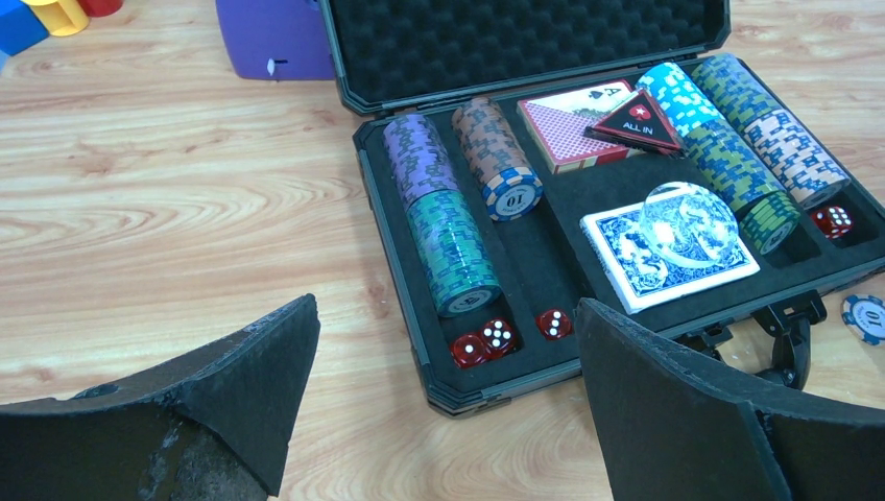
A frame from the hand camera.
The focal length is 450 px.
**Question:** How much left-right adjustment before the fingers are lined up with the blue-and-white striped poker chip at (861, 307)? Round it.
**Answer:** 12 inches right

**Question:** Is the pointing axis of your fingers within 0.8 inches of the case at (428, 52)? Return a boolean.
**Answer:** false

**Question:** Estimate how far from the lens the blue-and-white striped poker chip at (861, 307) is. Round it.
**Answer:** 13 inches

**Question:** Compute the depth of the case at (428, 52) in camera coordinates. Round it.
**Answer:** 14 inches

